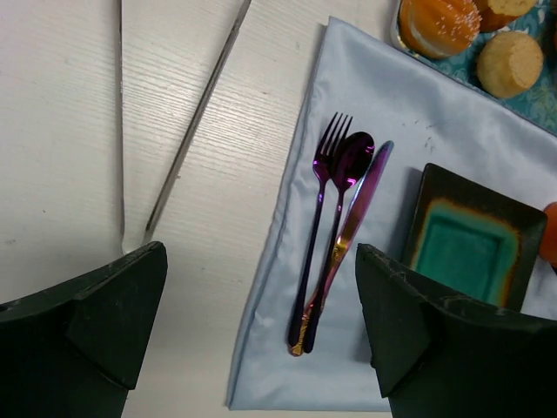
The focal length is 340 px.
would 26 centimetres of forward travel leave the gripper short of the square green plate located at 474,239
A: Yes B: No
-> B
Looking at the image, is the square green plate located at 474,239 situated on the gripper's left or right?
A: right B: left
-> A
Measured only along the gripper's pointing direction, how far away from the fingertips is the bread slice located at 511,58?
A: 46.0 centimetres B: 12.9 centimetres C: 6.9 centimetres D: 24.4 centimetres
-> D
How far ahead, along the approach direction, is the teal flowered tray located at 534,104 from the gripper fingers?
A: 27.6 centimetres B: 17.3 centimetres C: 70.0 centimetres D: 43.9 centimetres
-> A
